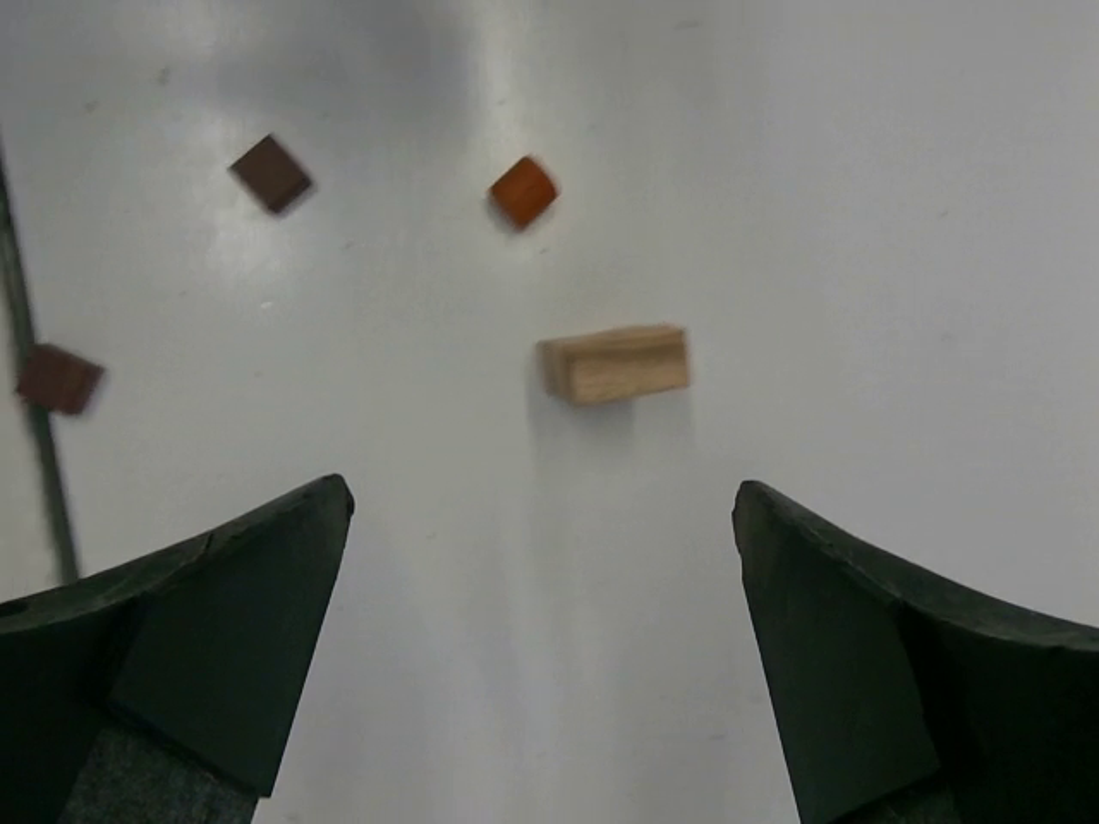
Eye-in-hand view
If you removed whichever of the reddish-brown round block at pixel (524,193) or the dark brown block at pixel (268,172) is further right in the image, which would remain? Answer: the dark brown block
An arrow in the image starts at the reddish-brown round block at pixel (524,193) and ends at the dark brown block at pixel (268,172). Ignoring vertical movement, which way does it point, right or left? Answer: left
